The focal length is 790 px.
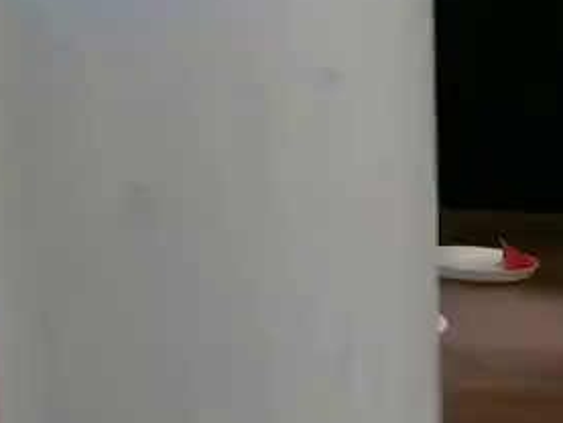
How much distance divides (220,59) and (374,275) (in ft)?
0.098

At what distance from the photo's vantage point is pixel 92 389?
85mm

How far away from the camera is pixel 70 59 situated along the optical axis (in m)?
0.083

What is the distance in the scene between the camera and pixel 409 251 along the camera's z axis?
9.6 centimetres

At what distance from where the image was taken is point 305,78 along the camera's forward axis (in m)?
0.085

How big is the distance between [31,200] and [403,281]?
0.143ft

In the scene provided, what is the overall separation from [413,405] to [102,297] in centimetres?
4.1

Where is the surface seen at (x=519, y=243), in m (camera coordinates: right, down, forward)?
(0.424, 0.058, 1.399)

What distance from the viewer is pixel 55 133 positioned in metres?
0.084

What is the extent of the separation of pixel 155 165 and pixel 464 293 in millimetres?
998

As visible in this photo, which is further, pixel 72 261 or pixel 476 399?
pixel 476 399

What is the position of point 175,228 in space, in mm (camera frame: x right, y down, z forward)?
(-11, 2, 82)

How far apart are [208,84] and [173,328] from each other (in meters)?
0.025

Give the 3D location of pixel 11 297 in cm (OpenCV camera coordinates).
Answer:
(-3.1, 1.0, 9.0)

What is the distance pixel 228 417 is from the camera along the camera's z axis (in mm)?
84

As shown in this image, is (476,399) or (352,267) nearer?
(352,267)

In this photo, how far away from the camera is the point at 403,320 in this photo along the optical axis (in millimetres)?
95

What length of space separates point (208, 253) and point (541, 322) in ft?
2.938

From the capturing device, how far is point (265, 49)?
8.3cm

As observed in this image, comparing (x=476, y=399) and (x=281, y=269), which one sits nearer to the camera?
(x=281, y=269)

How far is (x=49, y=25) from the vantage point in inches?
3.28
